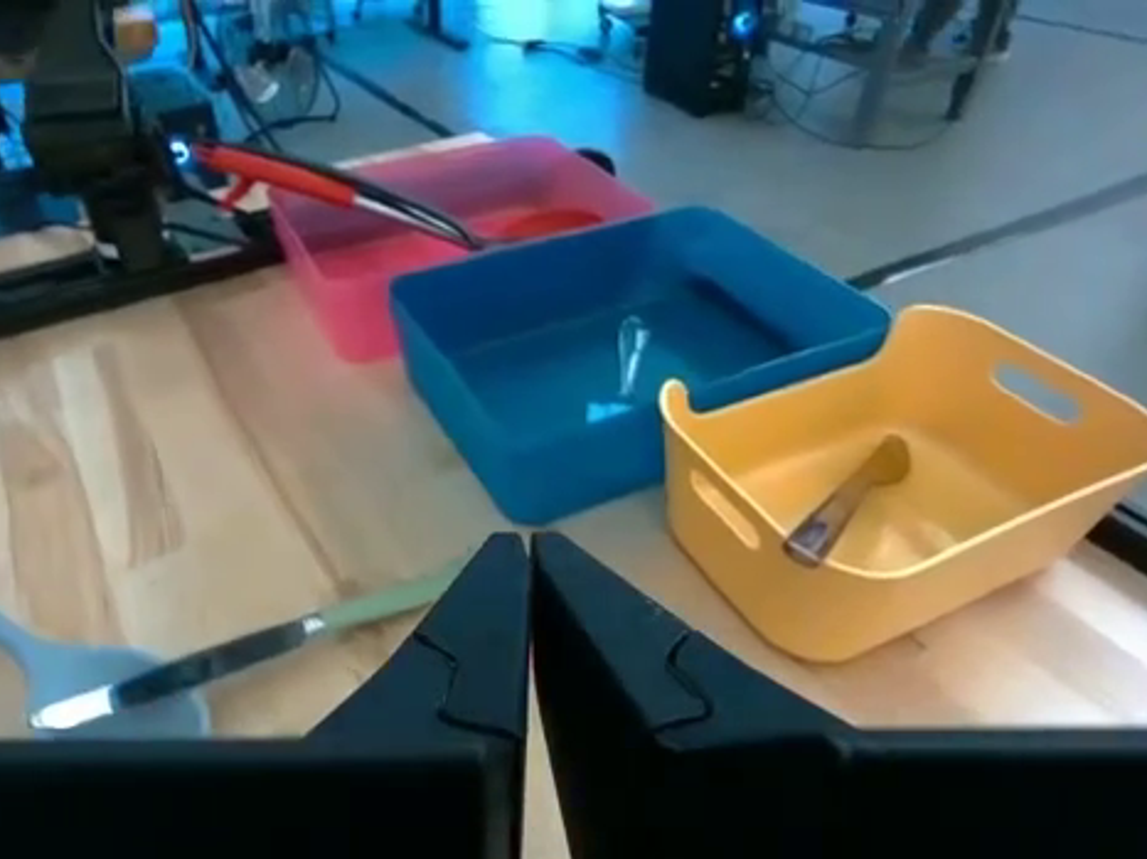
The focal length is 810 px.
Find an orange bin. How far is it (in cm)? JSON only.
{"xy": [1035, 444], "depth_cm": 40.6}
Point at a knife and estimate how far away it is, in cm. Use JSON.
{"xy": [274, 641], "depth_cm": 35.8}
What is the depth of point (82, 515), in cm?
44.6
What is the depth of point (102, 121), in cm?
53.7
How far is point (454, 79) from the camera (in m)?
3.79
